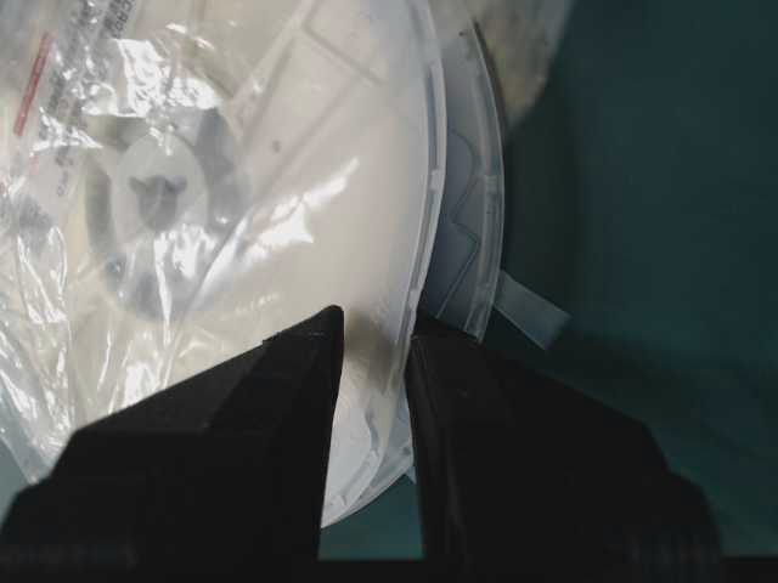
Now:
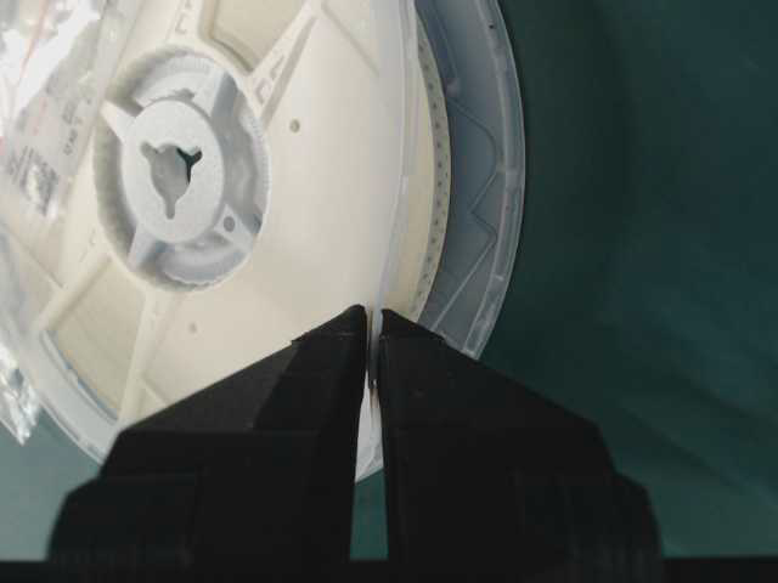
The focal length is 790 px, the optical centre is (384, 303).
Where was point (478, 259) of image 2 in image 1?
moved
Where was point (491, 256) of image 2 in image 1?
moved
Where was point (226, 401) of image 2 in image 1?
on the gripper
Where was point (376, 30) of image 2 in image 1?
out of view
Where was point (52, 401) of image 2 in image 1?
out of view
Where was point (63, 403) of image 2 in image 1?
out of view
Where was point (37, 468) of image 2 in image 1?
out of view
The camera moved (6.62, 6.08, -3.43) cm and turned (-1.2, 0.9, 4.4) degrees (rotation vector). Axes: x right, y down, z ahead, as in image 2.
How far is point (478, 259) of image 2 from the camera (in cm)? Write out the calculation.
In image 1: it moved, so can't triangulate
Depth by eye ≈ 17.4 cm
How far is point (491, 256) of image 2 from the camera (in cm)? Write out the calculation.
In image 1: it moved, so can't triangulate
Depth by eye ≈ 17.4 cm
